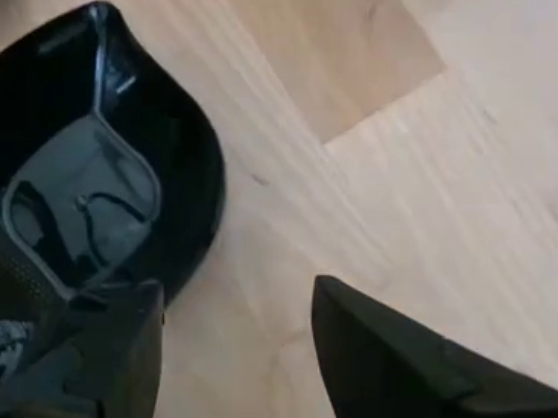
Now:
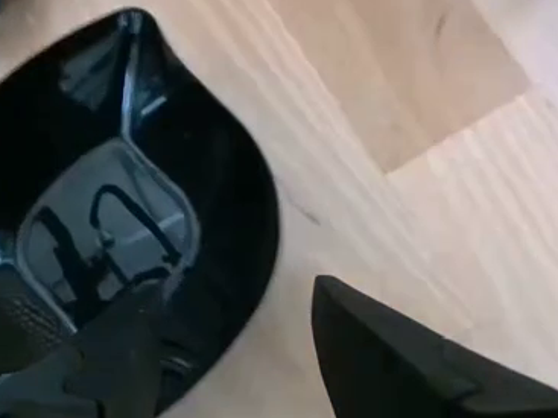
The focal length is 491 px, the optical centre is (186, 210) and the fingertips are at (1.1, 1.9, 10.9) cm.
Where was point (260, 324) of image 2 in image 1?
[209, 270]
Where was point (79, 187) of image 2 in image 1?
[59, 155]
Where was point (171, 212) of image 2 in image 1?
[137, 179]
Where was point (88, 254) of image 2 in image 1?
[65, 217]
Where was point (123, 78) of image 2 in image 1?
[95, 62]
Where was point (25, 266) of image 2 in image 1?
[9, 224]
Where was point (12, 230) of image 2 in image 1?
out of view
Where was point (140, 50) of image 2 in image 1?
[108, 38]
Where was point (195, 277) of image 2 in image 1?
[156, 233]
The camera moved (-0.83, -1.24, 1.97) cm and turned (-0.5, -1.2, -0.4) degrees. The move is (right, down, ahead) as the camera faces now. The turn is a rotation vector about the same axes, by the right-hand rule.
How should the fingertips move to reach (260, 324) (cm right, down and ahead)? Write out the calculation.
In image 1: (209, 270)
Lens distortion: small
Without the rotation = (209, 270) rotated by (0.5, 1.2, 0.4) degrees = (219, 266)
Parallax in y = 266 - 324 = -58 px
Pixels from centre = 266 - 210 = 56 px
Depth = (focal length * move down - pixels from centre * move ahead) / parallax = (491 * (-1.24) - 56 * 1.97) / (-58) = (-608.84 - 110.32) / (-58) = -719.16 / (-58) = 12.4 cm
Right of the camera = (x - centre x) * depth / focal length = (260 - 186) * 12.4 / 491 = 1.9 cm
Down from the camera = (y - centre y) * depth / focal length = (324 - 210) * 12.4 / 491 = 2.9 cm
Offset = (right, down, depth) - fingertips = (1.9, 2.9, 12.4) - (1.1, 1.9, 10.9) = (0.8, 1.0, 1.5) cm
Between the fingers? maybe
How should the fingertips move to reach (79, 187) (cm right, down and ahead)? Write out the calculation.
In image 1: (59, 155)
Lens distortion: small
Without the rotation = (59, 155) rotated by (0.5, 1.2, 0.4) degrees = (70, 150)
Parallax in y = 150 - 187 = -37 px
Pixels from centre = 150 - 210 = -60 px
Depth = (focal length * move down - pixels from centre * move ahead) / parallax = (491 * (-1.24) - (-60) * 1.97) / (-37) = (-608.84 - (-118.2)) / (-37) = -490.64 / (-37) = 13.3 cm
Right of the camera = (x - centre x) * depth / focal length = (79 - 186) * 13.3 / 491 = -2.9 cm
Down from the camera = (y - centre y) * depth / focal length = (187 - 210) * 13.3 / 491 = -0.6 cm
Offset = (right, down, depth) - fingertips = (-2.9, -0.6, 13.3) - (1.1, 1.9, 10.9) = (-4.0, -2.5, 2.4) cm
Between the fingers? no
